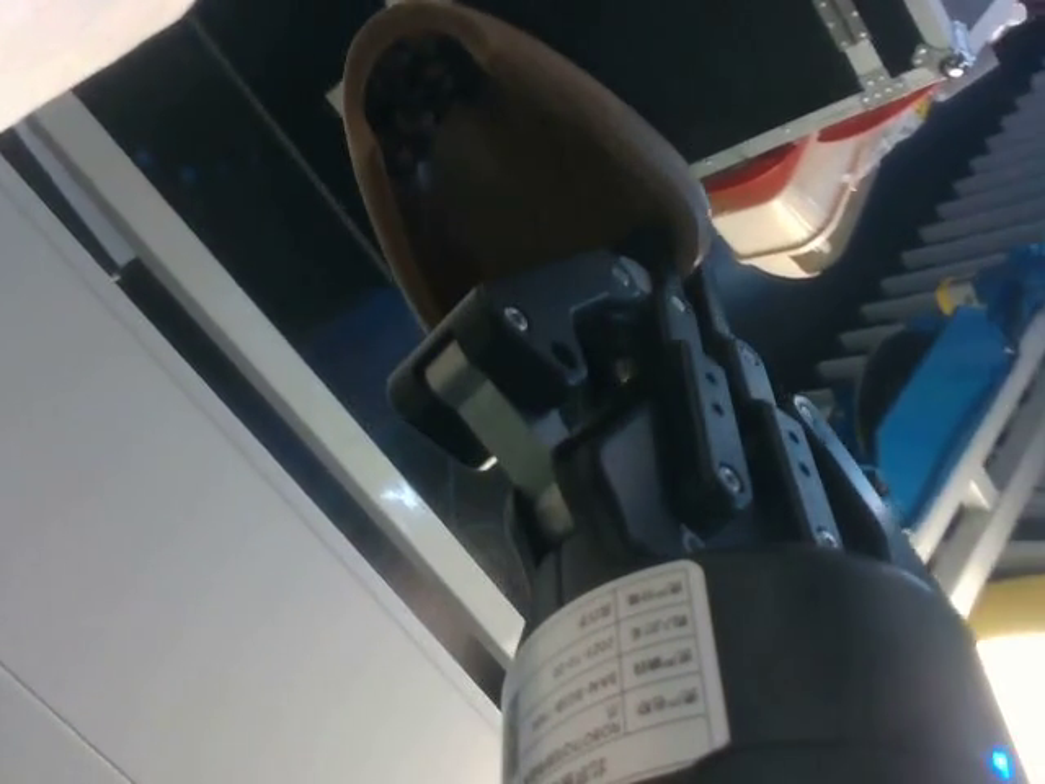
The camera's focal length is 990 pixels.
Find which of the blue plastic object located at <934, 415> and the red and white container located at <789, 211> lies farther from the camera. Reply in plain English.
Comparing how far the blue plastic object located at <934, 415> and the red and white container located at <789, 211> are from the camera, the farther is the blue plastic object.
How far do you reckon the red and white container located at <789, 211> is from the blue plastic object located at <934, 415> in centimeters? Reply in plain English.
Measured point to point, the red and white container located at <789, 211> and the blue plastic object located at <934, 415> are 64.3 centimeters apart.
